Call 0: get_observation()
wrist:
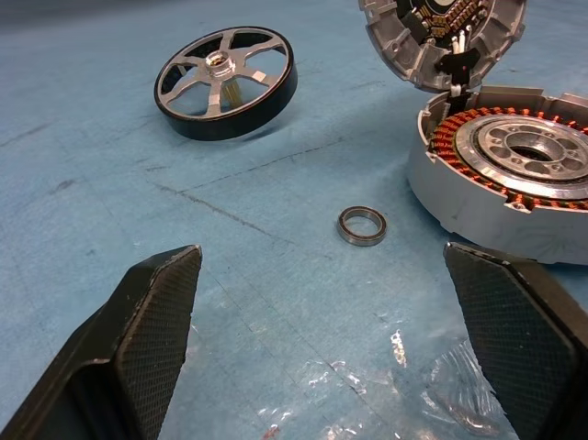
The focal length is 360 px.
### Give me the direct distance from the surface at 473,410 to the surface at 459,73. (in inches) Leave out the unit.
5.5

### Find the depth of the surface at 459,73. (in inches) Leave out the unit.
6.4

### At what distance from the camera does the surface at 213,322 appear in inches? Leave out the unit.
4.8

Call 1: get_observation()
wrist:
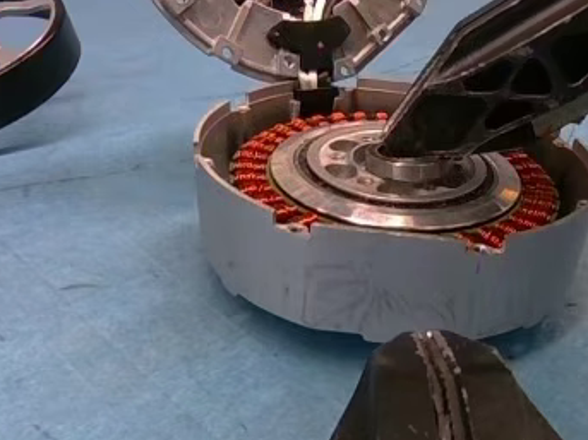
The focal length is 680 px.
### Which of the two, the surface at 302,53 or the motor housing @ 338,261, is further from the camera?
surface at 302,53

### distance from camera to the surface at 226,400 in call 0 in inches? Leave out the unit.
4.1

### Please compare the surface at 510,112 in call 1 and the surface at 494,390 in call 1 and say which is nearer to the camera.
surface at 494,390 in call 1

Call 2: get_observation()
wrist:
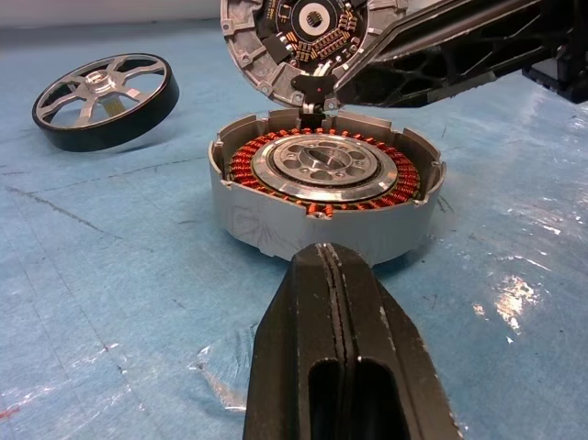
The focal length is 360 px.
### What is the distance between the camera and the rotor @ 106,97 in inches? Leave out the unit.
8.2

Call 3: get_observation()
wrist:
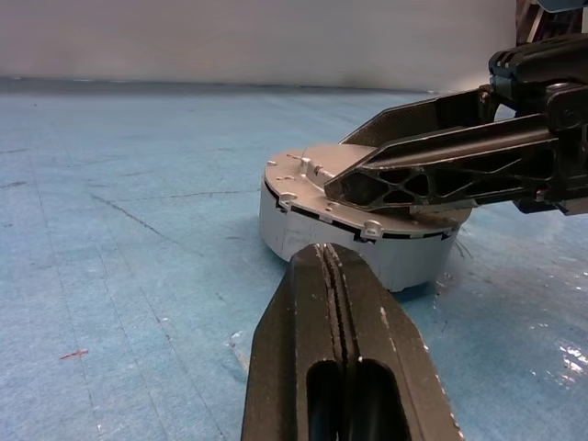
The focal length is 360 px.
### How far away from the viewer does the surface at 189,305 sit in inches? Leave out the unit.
5.4

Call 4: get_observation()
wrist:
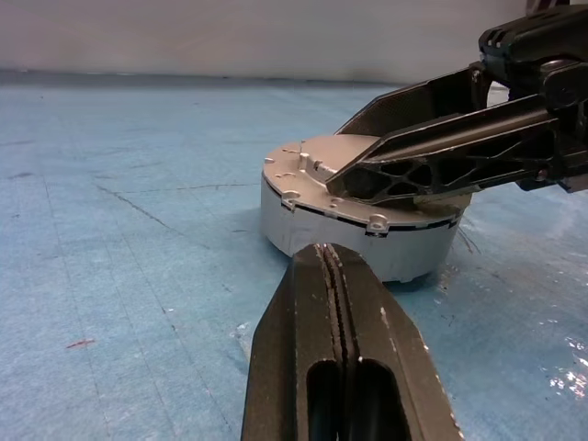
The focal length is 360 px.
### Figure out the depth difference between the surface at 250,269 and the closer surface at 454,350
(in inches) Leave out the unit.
1.1

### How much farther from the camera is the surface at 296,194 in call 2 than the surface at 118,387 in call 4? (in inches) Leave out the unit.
1.2

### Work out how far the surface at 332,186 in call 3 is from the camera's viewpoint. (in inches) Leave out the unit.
5.6

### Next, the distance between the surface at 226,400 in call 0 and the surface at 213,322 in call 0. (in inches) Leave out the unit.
1.0

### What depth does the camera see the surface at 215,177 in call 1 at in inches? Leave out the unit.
5.7

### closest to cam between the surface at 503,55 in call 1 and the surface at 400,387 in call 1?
surface at 400,387 in call 1

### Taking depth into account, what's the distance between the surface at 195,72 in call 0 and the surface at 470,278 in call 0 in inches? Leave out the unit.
7.6

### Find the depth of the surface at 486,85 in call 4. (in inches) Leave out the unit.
5.8

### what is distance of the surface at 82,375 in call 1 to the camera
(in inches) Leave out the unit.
5.4

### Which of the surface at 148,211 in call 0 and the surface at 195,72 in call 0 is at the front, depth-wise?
surface at 148,211 in call 0

